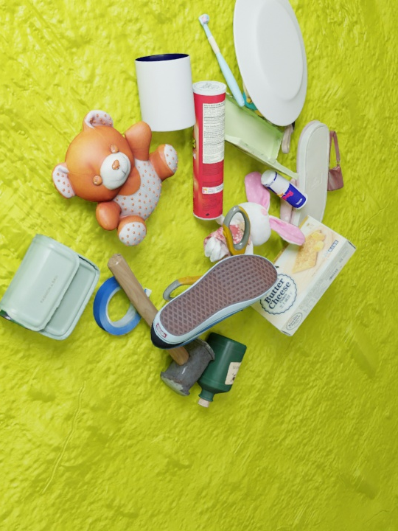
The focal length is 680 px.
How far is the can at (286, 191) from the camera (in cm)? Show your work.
Opposite edges: (262, 173), (304, 205)
Physical size parallel to the image plane ≈ 9.5 cm
Size in pixels = √((304 - 262)² + (205 - 173)²) = 53 px
Distance = focal length · physical size / size in pixels = 680 · 9.5 / 53 = 121.9 cm
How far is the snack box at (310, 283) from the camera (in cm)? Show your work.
Opposite edges: (334, 231), (268, 321)
Physical size parallel to the image plane ≈ 21.1 cm
Size in pixels = √((334 - 268)² + (321 - 231)²) = 112 px
Distance = focal length · physical size / size in pixels = 680 · 21.1 / 112 = 128.1 cm
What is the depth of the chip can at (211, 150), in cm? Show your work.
Opposite edges: (209, 81), (209, 220)
Physical size parallel to the image plane ≈ 22.0 cm
Size in pixels = 220 - 81 = 139 px
Distance = focal length · physical size / size in pixels = 680 · 22.0 / 139 = 107.6 cm
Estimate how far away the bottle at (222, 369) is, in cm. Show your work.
Opposite edges: (228, 337), (204, 407)
Physical size parallel to the image plane ≈ 13.4 cm
Size in pixels = √((228 - 204)² + (407 - 337)²) = 74 px
Distance = focal length · physical size / size in pixels = 680 · 13.4 / 74 = 123.1 cm
